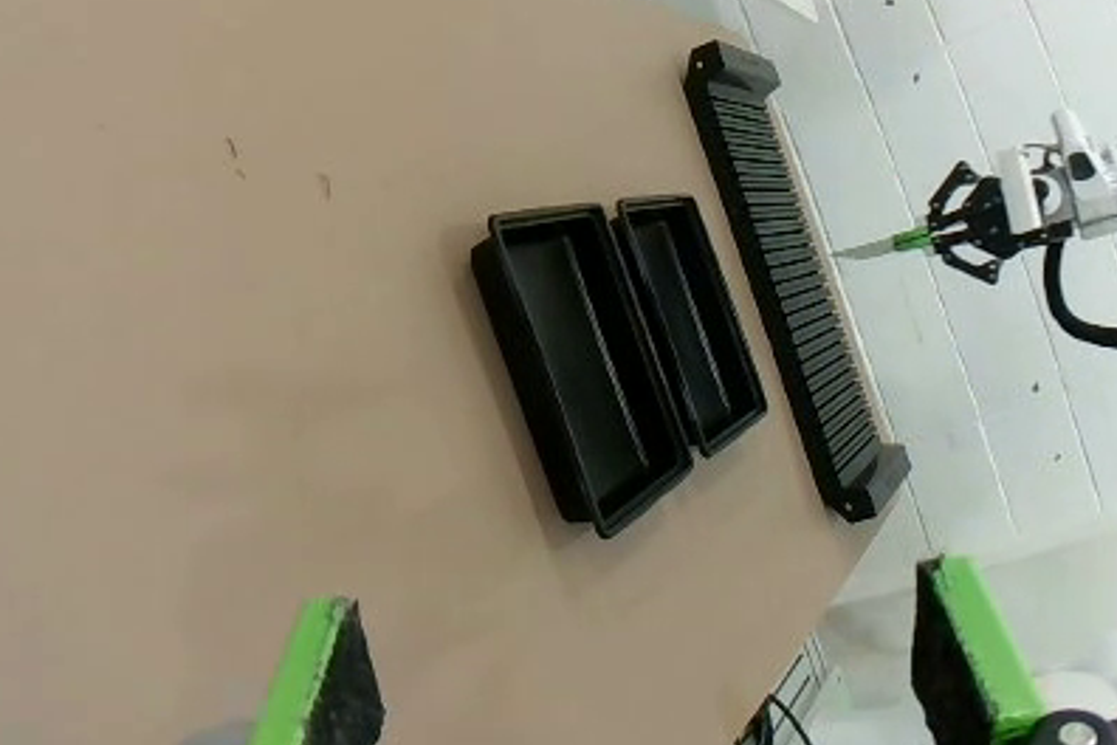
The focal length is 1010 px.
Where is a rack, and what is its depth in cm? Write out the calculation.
Pixel: (794, 286)
Edges: (715, 39), (877, 518)
Apparent span = √((877 - 715)² + (518 - 39)²) = 506 px
True span ≈ 49.0 cm
Distance from the camera = focal length × true span / apparent span = 1010 × 49.0 / 506 = 97.8 cm
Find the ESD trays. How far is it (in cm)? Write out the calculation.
Pixel: (621, 340)
Edges: (527, 210), (636, 518)
Apparent span = √((636 - 527)² + (518 - 210)²) = 327 px
True span ≈ 19.5 cm
Distance from the camera = focal length × true span / apparent span = 1010 × 19.5 / 327 = 60.2 cm
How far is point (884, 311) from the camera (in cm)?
214.2
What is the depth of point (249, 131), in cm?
44.1
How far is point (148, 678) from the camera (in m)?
0.306
